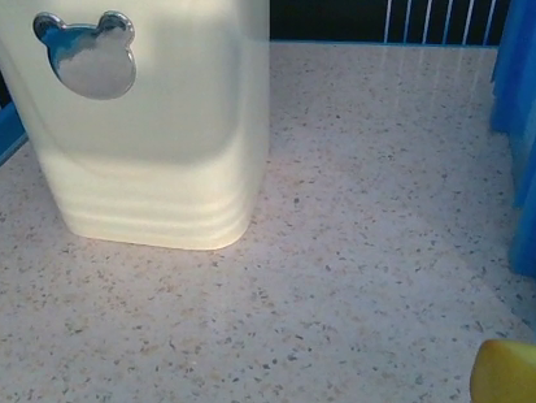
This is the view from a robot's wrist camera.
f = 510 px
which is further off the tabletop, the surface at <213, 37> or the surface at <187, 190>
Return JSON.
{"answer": "surface at <213, 37>"}

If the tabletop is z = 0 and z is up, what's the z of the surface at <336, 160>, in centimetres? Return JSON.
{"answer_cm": 0.0}

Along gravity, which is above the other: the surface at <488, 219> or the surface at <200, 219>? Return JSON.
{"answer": "surface at <200, 219>"}

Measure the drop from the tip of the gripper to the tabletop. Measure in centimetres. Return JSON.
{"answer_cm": 11.7}

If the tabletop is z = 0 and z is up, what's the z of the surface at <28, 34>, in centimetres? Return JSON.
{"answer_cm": 12.9}

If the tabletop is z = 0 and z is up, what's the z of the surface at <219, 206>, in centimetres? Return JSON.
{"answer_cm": 3.1}

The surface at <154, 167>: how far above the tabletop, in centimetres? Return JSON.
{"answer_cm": 5.9}

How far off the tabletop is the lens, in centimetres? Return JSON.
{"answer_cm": 20.0}

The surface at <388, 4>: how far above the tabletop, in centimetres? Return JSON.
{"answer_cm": 2.7}

